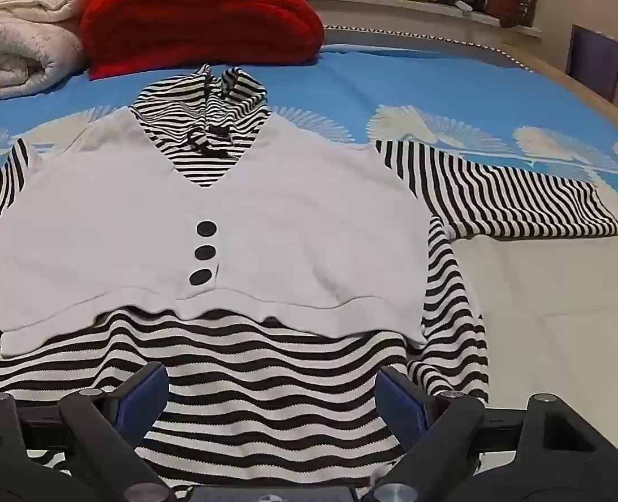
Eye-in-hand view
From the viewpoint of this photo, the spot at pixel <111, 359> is 26.0 cm away.
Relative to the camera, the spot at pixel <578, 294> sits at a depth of 37.8 cm.
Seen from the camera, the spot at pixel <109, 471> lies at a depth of 5.7 cm.
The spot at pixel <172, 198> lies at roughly 45.1 cm from the camera.
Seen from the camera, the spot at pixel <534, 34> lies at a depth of 133.8 cm.
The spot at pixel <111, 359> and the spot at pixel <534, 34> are 175.9 cm apart.
